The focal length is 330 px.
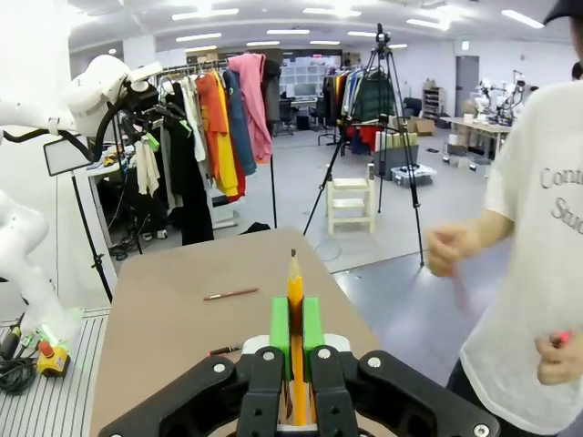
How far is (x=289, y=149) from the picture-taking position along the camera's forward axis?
5857 millimetres

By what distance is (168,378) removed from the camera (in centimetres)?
57.9

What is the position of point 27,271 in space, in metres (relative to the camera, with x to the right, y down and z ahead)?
(-0.728, 0.122, 0.701)

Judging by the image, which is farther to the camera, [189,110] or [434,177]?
[434,177]

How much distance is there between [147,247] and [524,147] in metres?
3.13

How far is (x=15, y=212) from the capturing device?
27.04 inches

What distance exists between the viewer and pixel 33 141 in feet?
4.37

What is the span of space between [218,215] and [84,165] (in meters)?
2.28

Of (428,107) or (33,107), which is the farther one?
(428,107)

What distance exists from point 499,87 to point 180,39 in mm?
5796

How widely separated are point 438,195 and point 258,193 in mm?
2182

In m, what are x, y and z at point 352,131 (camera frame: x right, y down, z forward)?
(0.960, -1.511, 4.989)

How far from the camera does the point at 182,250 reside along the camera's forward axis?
102.8 cm

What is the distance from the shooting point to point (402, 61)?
5.90m

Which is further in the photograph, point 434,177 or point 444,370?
point 434,177

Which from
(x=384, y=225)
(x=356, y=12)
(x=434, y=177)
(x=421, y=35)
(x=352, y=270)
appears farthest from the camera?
(x=421, y=35)

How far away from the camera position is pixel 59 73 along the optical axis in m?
1.39

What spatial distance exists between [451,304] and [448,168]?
3.24m

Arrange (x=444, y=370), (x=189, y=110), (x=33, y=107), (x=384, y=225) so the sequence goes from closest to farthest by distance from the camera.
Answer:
(x=33, y=107), (x=444, y=370), (x=189, y=110), (x=384, y=225)

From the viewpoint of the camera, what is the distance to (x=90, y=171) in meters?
2.69

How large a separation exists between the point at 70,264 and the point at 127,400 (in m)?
1.63

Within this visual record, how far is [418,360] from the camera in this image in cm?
163.2

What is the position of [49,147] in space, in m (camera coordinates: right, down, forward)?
(-0.865, -0.289, 0.936)
